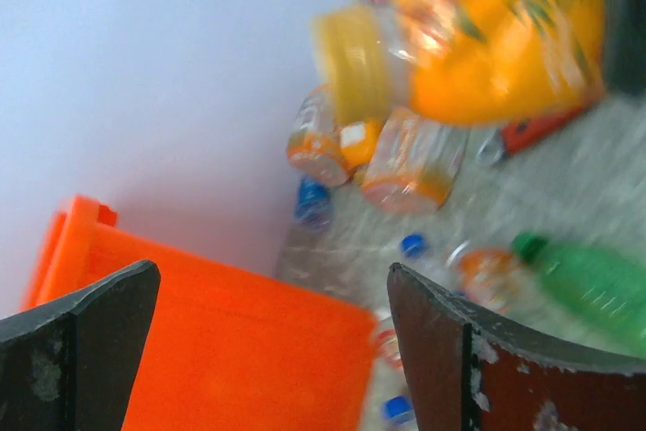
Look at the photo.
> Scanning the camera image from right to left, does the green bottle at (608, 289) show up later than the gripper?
No
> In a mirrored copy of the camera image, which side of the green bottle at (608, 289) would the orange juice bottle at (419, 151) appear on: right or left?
Right
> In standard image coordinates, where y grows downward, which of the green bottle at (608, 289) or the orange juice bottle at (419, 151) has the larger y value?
The green bottle
